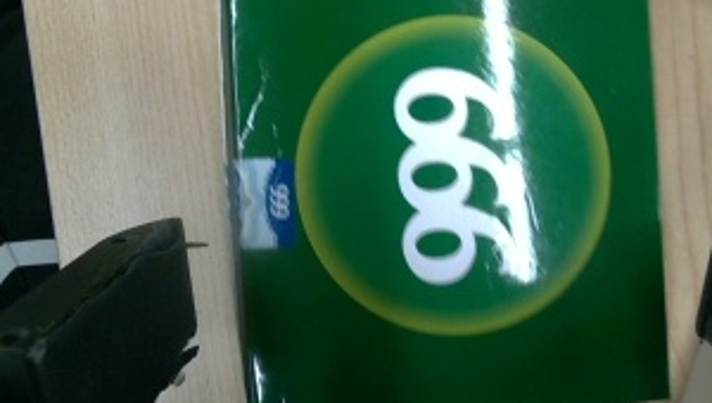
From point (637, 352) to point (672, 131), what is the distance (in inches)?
4.07

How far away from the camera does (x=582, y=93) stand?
85mm

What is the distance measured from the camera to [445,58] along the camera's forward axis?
8.6cm

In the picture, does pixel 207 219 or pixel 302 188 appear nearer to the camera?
pixel 302 188

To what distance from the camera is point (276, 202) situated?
8.8 centimetres

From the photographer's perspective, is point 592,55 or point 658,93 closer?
point 592,55

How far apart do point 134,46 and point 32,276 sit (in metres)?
0.118

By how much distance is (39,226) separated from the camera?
22.4cm

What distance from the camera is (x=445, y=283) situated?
3.39 inches

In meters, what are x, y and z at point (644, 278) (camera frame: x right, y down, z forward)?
(0.050, 0.013, 0.085)

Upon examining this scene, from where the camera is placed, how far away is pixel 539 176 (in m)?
0.085

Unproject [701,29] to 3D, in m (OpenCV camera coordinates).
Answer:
(0.113, -0.056, 0.158)

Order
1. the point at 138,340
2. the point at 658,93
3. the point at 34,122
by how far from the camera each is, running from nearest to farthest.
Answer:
the point at 138,340, the point at 658,93, the point at 34,122

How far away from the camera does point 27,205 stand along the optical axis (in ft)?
0.740

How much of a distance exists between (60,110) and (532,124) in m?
0.147

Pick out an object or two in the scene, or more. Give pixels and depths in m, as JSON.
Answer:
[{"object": "green box", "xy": [447, 181], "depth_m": 0.086}]

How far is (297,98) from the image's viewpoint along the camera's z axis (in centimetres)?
8.7

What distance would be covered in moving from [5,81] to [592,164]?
250mm
